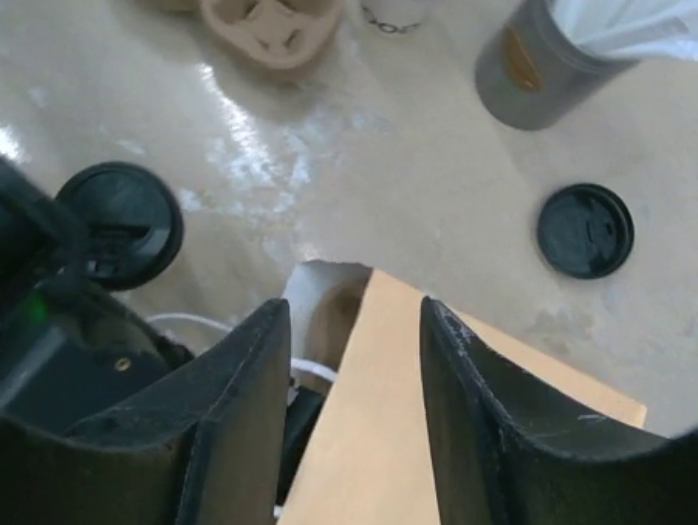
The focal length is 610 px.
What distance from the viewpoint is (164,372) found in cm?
22.9

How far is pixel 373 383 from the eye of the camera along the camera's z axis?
0.347 m

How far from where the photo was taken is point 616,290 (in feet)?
1.917

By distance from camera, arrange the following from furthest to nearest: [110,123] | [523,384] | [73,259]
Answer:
[110,123], [73,259], [523,384]

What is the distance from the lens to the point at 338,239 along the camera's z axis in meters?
0.552

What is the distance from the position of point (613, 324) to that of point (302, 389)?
14.46 inches

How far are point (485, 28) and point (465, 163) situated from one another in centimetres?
14.3

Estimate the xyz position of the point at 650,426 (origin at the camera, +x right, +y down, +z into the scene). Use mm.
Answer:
(286, 155, 573)

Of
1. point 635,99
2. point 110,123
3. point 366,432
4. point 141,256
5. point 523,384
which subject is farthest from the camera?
point 635,99

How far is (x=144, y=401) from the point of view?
0.085 m

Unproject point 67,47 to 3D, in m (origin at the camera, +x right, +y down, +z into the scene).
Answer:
(-0.252, -0.192, 0.537)

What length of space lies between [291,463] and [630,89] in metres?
0.513

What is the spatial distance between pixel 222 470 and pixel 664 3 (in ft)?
1.601

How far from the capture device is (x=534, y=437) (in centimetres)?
6.6

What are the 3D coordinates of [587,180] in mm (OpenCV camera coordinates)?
(236, -81, 593)

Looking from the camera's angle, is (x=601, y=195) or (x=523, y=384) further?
(x=601, y=195)

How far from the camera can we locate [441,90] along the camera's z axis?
583 mm

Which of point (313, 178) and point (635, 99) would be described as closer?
point (313, 178)

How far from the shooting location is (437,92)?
1.909ft

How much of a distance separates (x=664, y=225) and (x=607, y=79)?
19.7 centimetres

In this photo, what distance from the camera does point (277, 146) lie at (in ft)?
1.818

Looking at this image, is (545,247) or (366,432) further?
(545,247)

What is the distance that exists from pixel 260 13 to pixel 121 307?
1.123 ft
